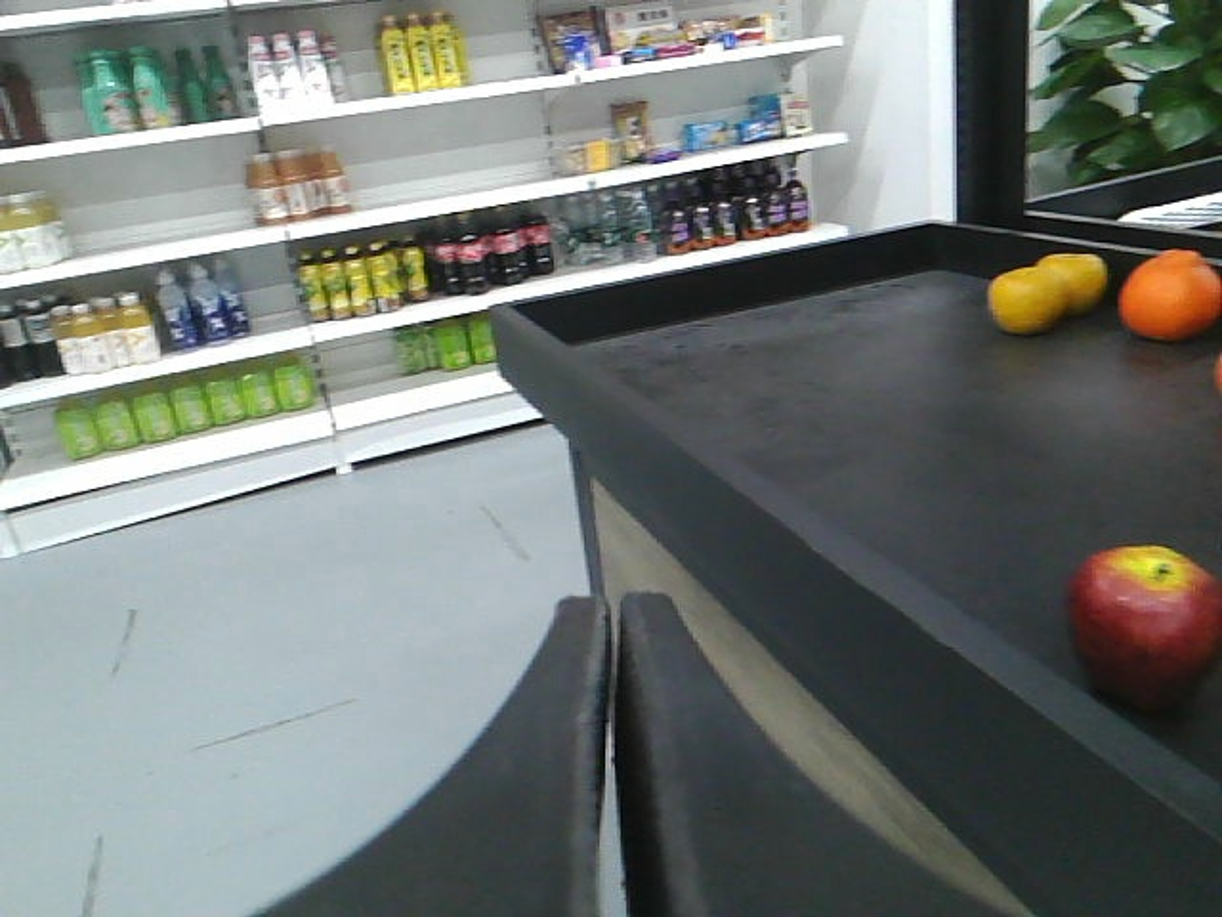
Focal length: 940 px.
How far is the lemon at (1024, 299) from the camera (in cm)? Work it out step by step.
Physical size: about 8.8 cm
Edges: (990, 299), (1068, 299)
Apparent size = 1068 - 990 = 78 px
Distance = focal length * physical size / apparent size = 940 * 8.8 / 78 = 106.1 cm
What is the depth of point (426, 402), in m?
2.916
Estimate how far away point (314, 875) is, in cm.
138.0
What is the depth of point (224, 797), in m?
1.566
